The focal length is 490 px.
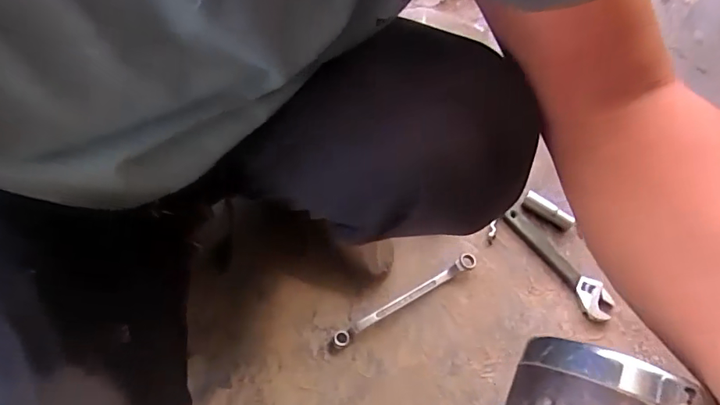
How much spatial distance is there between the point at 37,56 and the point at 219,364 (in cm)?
47.3

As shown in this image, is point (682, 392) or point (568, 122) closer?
point (682, 392)

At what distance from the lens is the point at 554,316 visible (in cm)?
66.6

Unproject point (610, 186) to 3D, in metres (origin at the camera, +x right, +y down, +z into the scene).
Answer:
(0.136, -0.009, 0.263)

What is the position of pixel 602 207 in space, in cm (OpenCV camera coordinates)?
(13.2, 0.3, 26.5)

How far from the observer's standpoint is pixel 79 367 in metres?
0.311

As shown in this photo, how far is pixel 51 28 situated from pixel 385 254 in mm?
501

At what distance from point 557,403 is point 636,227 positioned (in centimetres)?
9.8

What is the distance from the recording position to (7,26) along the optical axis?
20.1cm

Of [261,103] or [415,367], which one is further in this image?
[415,367]

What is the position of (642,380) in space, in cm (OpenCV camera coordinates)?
(12.7, 8.0, 21.9)

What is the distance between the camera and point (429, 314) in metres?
0.654

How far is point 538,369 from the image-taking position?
23.1 centimetres

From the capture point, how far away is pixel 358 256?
640 mm

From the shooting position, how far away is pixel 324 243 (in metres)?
0.681

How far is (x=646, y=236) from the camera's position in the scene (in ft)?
0.790

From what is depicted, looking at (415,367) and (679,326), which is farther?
(415,367)

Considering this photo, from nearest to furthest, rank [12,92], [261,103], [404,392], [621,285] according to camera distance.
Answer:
[12,92] → [621,285] → [261,103] → [404,392]

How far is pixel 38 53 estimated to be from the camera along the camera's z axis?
21.6 centimetres

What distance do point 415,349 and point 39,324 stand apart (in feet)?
1.434

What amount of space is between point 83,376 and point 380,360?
0.383m

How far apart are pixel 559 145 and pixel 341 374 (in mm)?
425

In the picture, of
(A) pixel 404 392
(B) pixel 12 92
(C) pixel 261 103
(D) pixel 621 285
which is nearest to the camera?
(B) pixel 12 92
